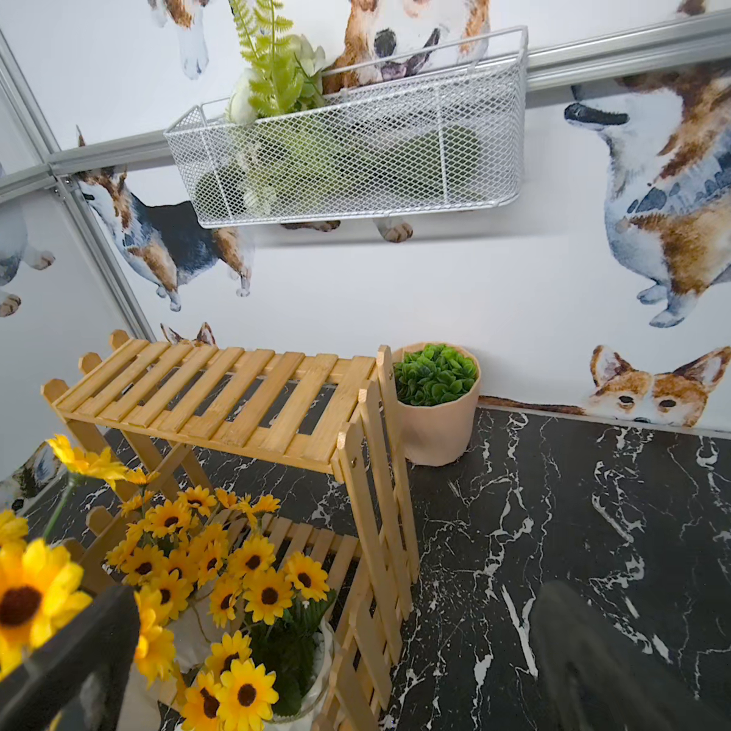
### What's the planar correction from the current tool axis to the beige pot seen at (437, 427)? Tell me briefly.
You'd move 123 mm to the right and 205 mm down.

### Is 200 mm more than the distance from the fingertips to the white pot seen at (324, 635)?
no

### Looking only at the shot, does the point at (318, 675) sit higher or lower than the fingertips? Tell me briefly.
In the shot, the point at (318, 675) appears lower than the fingertips.

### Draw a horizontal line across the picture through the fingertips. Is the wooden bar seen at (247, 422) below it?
No.

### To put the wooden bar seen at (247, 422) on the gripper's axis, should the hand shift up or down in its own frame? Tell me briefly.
Shift down.

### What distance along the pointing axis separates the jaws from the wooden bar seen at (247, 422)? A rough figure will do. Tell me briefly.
About 182 mm along the axis.

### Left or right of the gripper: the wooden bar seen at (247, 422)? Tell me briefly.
From what I can see, left.

